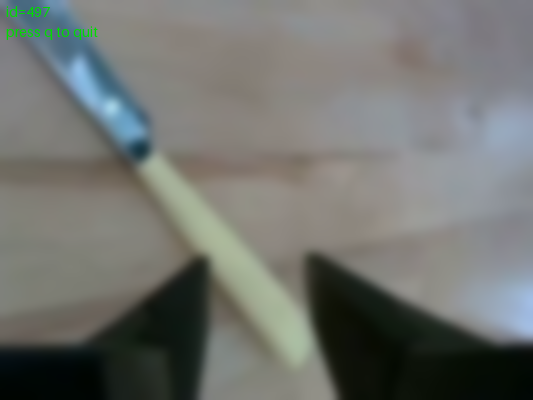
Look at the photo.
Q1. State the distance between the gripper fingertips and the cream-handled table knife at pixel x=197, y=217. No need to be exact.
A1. ~3 cm

